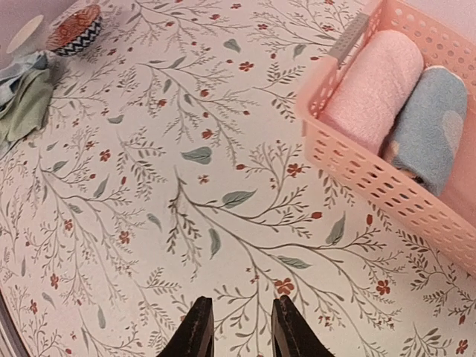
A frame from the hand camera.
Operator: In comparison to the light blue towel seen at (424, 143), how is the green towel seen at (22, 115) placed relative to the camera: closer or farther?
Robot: farther
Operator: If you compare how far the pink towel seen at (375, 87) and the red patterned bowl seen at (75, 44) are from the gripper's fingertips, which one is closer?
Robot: pink towel
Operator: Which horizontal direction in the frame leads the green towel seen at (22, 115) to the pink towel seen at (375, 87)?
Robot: right
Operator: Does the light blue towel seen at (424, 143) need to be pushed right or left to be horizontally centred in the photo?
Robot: left
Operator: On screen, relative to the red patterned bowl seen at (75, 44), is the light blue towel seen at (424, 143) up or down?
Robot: down
